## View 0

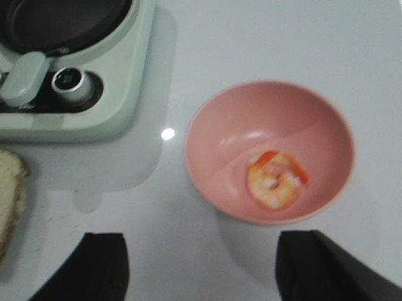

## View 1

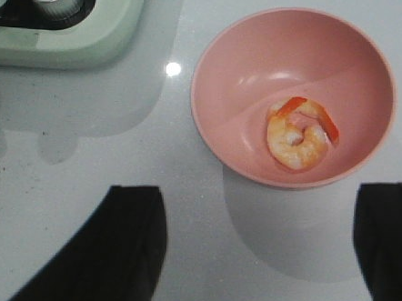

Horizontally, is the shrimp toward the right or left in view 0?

Right.

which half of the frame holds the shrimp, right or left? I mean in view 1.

Right.

